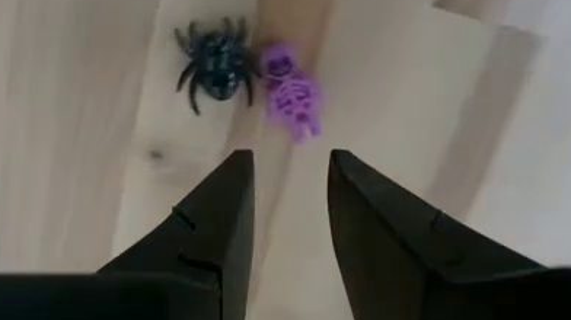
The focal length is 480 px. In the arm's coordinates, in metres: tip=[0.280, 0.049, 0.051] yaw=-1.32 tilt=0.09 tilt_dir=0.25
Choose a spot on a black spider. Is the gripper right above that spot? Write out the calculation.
Black spider: at (216, 64)
Going straight down, the gripper lands at: (285, 110)
Gap right in the image ≈ -0.024 m
Gap up in the image ≈ 0.016 m
Image right, in the arm's axes = (cos(yaw), sin(yaw)) = (cos(-1.32), sin(-1.32)) = (0.248, -0.969)
Image up, in the arm's axes = (-sin(yaw), cos(yaw)) = (0.969, 0.248)
Move = gap right × image right + gap up × image up = -0.024 × (0.248, -0.969) + 0.016 × (0.969, 0.248) = (0.010, 0.027) m
New position = tip + move = (0.280, 0.049) + (0.010, 0.027) = (0.290, 0.076) m
Distance to move = √(0.010² + 0.027²) = 0.029 m
Lined up (within 0.02 m)? 0.029 ≥ 0.02, so no
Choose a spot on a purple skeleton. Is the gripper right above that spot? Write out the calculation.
Purple skeleton: at (294, 93)
Going straight down, the gripper lands at: (285, 110)
Gap right in the image ≈ 0.003 m
Gap up in the image ≈ 0.007 m
Image right, in the arm's axes = (cos(yaw), sin(yaw)) = (cos(-1.32), sin(-1.32)) = (0.248, -0.969)
Image up, in the arm's axes = (-sin(yaw), cos(yaw)) = (0.969, 0.248)
Move = gap right × image right + gap up × image up = 0.003 × (0.248, -0.969) + 0.007 × (0.969, 0.248) = (0.008, -0.001) m
New position = tip + move = (0.280, 0.049) + (0.008, -0.001) = (0.288, 0.048) m
Distance to move = √(0.008² + (-0.001)²) = 0.008 m
Lined up (within 0.02 m)? 0.008 < 0.02, so yes
